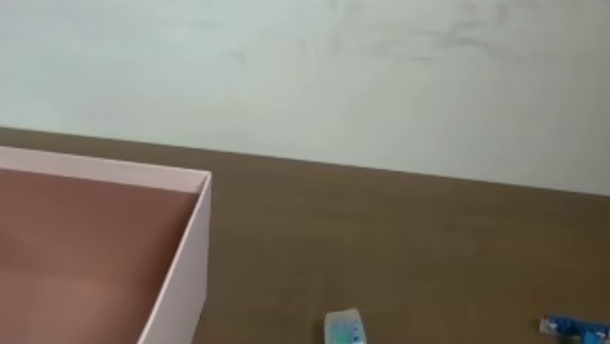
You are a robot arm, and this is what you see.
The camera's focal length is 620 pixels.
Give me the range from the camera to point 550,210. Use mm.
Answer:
593
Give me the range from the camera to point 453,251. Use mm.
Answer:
500
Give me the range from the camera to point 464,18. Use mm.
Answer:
577
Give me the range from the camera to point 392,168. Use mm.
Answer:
640
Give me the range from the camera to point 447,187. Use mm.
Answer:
617
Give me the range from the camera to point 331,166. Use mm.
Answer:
629
